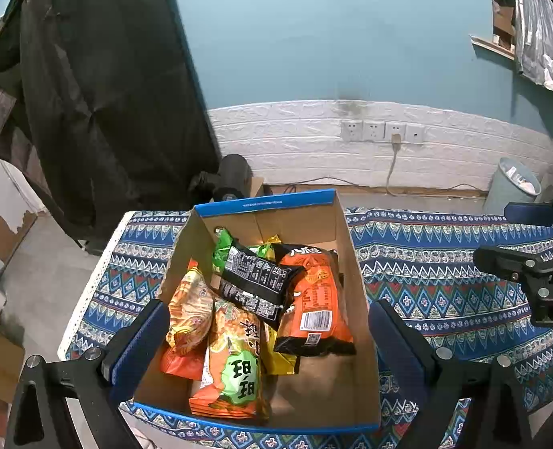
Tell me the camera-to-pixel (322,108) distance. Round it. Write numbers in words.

eighty-one centimetres

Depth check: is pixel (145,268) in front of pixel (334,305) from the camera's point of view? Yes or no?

no

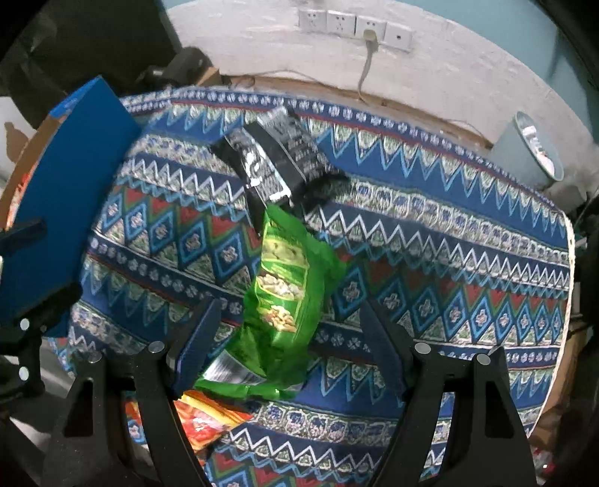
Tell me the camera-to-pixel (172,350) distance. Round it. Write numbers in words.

seven centimetres

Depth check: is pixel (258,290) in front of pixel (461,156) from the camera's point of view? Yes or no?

yes

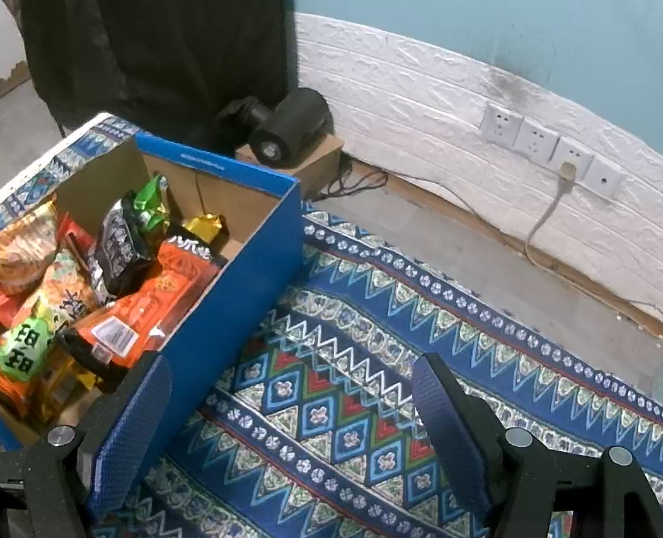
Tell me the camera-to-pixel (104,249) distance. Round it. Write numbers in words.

twenty-nine centimetres

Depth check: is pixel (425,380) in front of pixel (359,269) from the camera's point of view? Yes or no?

yes

